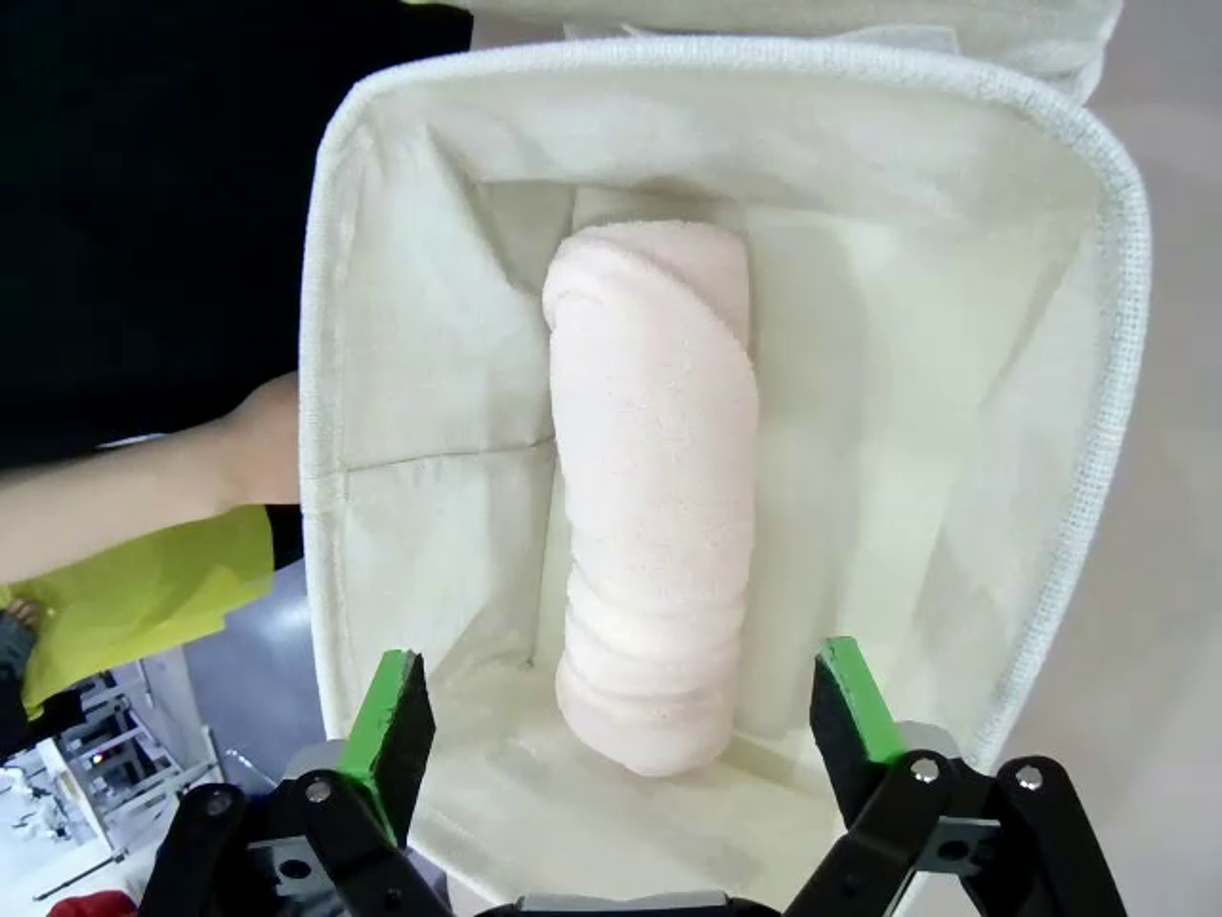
Before I do anything, I need to know how wide the white towel @ (x=655, y=400) is.
Something like 6.7 centimetres.
I'd like the distance from the camera to the white towel @ (x=655, y=400).
About 22.1 centimetres from the camera.
